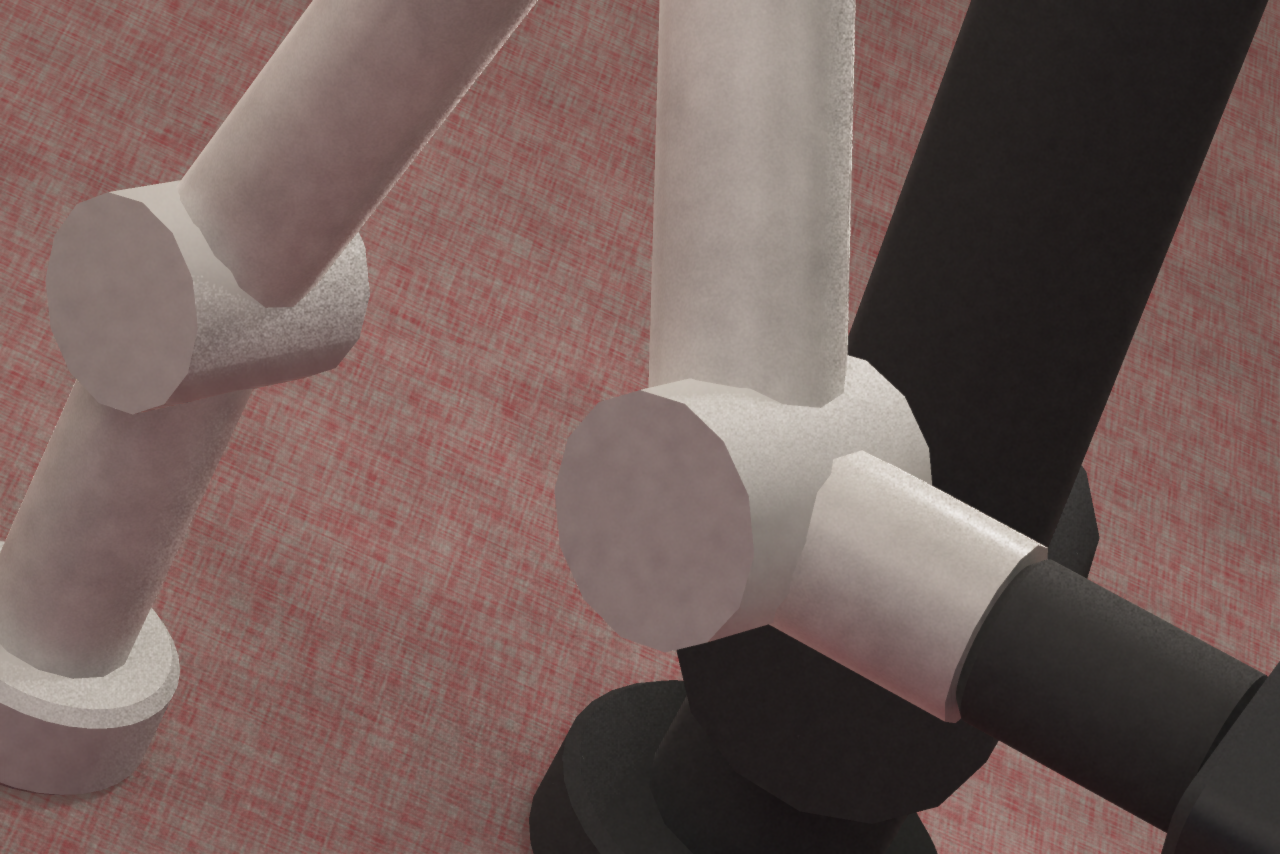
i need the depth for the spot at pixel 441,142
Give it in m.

1.81m.

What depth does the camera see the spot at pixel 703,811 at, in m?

1.45m.

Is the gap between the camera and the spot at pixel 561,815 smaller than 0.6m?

No.

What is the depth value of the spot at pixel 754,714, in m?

1.41m.

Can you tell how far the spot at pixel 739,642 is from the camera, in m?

1.40m.

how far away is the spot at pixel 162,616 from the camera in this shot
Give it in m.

1.50m.

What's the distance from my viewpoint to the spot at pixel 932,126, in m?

1.36m.

